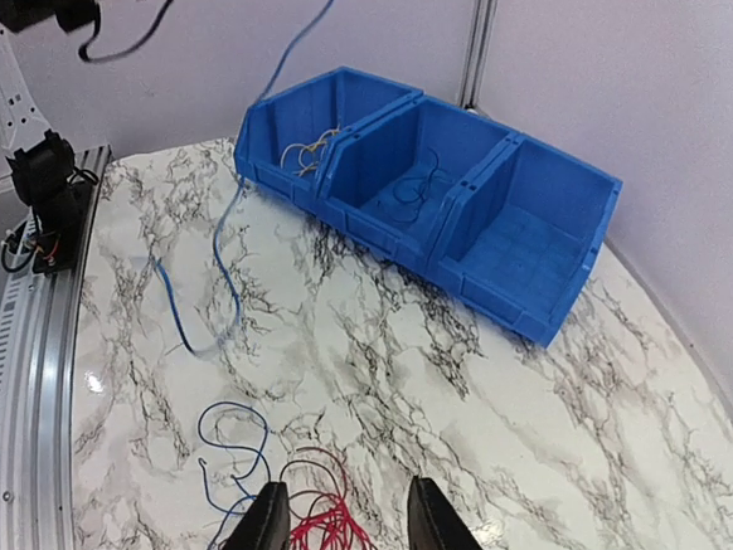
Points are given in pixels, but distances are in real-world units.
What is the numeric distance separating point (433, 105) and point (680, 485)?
0.570 metres

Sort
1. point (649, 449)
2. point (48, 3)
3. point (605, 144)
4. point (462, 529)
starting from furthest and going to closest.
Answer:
point (605, 144), point (649, 449), point (48, 3), point (462, 529)

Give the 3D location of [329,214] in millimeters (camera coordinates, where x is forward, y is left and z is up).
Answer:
(507, 43, 71)

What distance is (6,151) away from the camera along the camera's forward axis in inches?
15.10

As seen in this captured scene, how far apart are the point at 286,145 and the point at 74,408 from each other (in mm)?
453

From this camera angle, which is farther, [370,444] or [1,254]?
[1,254]

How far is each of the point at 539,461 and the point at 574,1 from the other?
634mm

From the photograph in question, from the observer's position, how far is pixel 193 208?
1.853 feet

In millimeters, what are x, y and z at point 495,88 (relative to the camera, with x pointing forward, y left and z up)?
(786, -259, 370)

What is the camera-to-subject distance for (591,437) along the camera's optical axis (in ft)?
1.225

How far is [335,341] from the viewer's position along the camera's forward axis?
435mm

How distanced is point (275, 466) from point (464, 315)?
10.00 inches

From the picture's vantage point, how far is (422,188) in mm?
614

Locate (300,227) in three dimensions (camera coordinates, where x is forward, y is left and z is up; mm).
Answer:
(548, 84, 61)

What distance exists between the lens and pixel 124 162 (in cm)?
64.3

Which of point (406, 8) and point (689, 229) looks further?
point (406, 8)

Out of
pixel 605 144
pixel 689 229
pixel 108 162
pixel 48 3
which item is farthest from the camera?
pixel 108 162

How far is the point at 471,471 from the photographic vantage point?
350mm

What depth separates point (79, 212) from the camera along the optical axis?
1.751ft

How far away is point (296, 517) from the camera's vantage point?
31.3cm

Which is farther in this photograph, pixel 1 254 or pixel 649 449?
pixel 1 254

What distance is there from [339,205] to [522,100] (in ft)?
1.504

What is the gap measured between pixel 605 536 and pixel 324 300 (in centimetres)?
37.6
